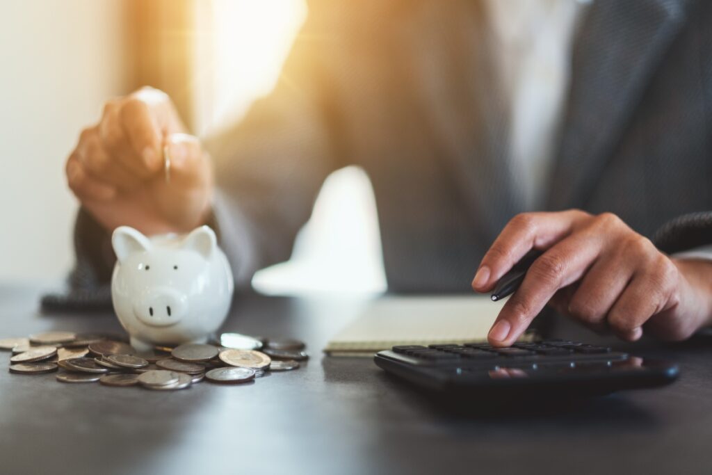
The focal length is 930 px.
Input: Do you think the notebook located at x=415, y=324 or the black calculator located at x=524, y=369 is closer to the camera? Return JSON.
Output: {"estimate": "black calculator"}
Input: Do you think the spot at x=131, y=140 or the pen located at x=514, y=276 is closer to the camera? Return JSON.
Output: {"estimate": "pen located at x=514, y=276"}
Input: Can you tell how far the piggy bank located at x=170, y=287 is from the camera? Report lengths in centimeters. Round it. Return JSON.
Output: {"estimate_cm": 53}
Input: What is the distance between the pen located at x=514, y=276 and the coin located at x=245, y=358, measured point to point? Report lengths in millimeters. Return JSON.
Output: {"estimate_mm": 159}
